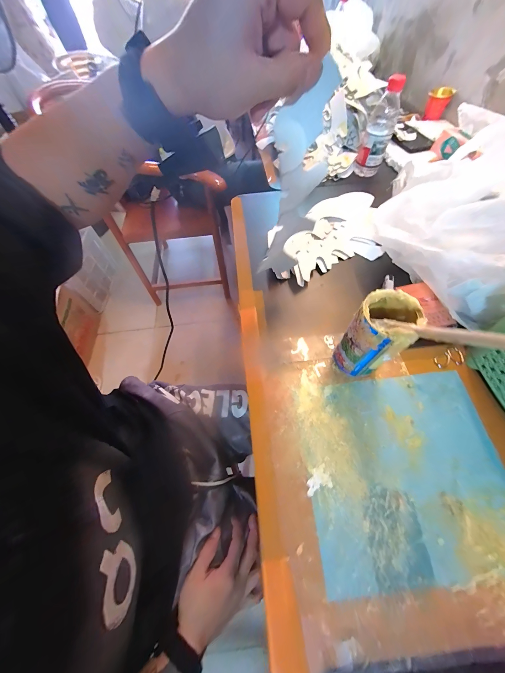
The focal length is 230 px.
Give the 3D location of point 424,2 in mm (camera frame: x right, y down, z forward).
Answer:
(593, -1150, 795)

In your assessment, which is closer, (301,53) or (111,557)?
(301,53)

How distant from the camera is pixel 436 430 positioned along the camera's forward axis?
0.308 meters

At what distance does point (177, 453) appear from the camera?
0.425 metres

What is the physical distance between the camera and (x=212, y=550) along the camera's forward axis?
14.93 inches

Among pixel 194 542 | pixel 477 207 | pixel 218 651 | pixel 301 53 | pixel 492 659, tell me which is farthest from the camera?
pixel 218 651

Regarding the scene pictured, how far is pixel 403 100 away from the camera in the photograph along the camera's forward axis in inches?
36.53

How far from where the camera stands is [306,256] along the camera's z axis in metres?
0.454

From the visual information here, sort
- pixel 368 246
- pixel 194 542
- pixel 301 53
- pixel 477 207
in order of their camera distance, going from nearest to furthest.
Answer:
pixel 301 53
pixel 477 207
pixel 194 542
pixel 368 246

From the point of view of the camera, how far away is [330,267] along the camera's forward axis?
0.461 m

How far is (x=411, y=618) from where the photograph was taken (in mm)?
229

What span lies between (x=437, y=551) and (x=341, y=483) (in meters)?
0.111

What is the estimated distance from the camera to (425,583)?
23.9 cm

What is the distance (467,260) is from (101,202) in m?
0.478

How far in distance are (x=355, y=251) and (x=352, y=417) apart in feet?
1.096

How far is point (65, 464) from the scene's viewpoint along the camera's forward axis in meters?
0.229

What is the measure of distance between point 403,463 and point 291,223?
0.327m

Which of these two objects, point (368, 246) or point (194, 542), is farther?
point (368, 246)

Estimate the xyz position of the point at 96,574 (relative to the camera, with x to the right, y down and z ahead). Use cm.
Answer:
(-13.8, 21.1, 20.9)

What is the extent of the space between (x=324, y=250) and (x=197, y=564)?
58.9 cm

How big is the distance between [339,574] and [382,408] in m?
0.192

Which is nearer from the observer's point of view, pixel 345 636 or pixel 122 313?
pixel 345 636

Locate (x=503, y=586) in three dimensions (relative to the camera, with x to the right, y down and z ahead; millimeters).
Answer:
(258, 255, 238)
